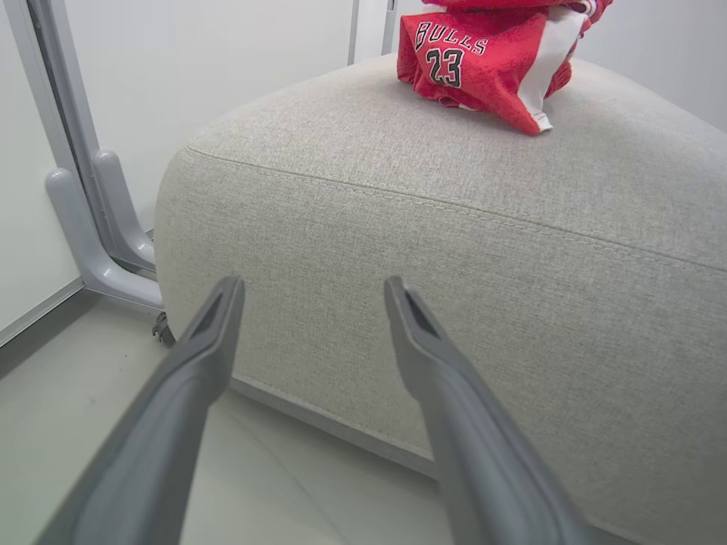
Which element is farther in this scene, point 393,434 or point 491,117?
point 393,434

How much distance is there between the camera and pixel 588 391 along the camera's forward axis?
235 mm

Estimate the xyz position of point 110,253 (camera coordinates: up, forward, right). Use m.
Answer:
(0.031, 0.559, -0.409)

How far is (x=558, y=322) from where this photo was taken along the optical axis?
0.23 meters

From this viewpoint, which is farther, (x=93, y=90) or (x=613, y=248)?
(x=93, y=90)

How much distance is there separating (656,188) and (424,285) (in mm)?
152

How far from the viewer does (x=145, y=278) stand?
1.767ft

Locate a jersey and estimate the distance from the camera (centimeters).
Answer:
[470, 67], 27.0 centimeters

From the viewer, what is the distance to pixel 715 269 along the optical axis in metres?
0.21

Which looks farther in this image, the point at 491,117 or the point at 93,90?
the point at 93,90

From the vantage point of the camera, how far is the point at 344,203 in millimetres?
248

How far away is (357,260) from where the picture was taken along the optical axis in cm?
24.9

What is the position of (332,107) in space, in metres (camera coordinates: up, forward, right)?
(0.145, 0.316, -0.027)

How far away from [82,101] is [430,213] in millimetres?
500

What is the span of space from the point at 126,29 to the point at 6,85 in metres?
0.19

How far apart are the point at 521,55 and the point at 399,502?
1.422 feet

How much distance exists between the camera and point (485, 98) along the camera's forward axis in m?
0.27

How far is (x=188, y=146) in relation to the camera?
0.30m
